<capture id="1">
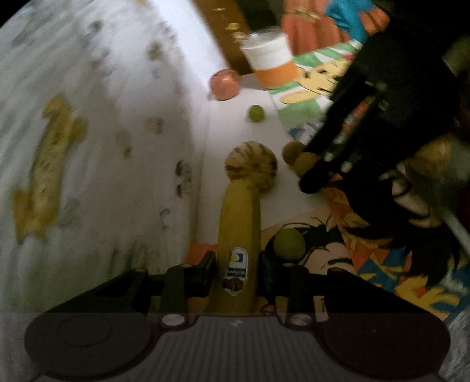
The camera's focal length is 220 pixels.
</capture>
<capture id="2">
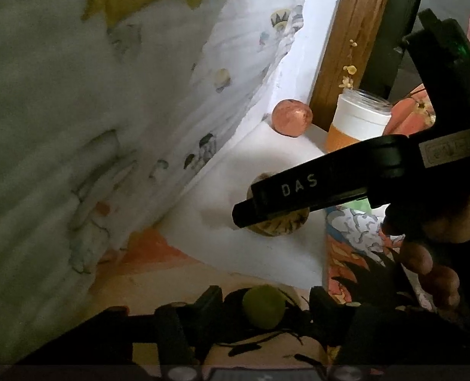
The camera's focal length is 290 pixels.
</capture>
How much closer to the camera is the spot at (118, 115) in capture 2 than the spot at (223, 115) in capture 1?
27.5 cm

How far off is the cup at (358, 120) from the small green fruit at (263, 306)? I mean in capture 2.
31.7 cm

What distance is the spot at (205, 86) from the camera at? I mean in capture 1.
43.2 cm

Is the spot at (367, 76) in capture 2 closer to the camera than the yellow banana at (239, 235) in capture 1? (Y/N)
N

